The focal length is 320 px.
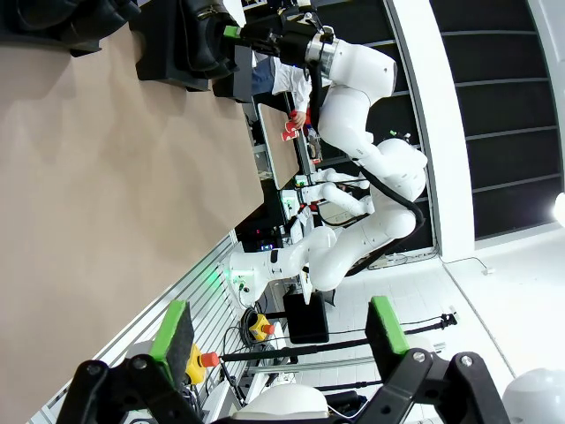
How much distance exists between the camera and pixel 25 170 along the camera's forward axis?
285 millimetres

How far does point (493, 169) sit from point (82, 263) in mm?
4664

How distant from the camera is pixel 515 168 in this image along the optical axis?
362.6 centimetres

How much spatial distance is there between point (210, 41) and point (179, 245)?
1.341 feet

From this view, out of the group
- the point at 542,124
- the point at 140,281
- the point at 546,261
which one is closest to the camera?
the point at 140,281

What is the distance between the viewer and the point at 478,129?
3614 millimetres

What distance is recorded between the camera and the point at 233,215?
92.9cm

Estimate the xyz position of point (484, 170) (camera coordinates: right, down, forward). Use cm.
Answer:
(276.8, -62.9, 374.4)

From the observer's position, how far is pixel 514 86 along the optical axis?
332.1 centimetres

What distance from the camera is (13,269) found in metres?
0.252

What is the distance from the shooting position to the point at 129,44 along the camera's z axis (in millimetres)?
513

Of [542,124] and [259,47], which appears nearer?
[259,47]

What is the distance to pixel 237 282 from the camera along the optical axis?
3.638 feet

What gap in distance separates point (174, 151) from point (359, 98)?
1.306 feet

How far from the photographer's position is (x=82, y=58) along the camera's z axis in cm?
38.8

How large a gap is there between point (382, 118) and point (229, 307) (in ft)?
12.276

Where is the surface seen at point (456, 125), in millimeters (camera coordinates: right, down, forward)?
(2278, -1184, 3624)

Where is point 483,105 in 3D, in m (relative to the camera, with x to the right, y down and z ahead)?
(2.697, -1.489, 3.512)

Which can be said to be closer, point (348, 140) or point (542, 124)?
point (348, 140)

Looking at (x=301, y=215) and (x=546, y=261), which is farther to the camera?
(x=546, y=261)

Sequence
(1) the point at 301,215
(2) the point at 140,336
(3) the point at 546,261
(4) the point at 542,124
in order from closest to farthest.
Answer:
1. (2) the point at 140,336
2. (1) the point at 301,215
3. (3) the point at 546,261
4. (4) the point at 542,124

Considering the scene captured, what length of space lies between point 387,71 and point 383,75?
0.58 inches

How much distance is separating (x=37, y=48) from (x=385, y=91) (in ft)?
1.946
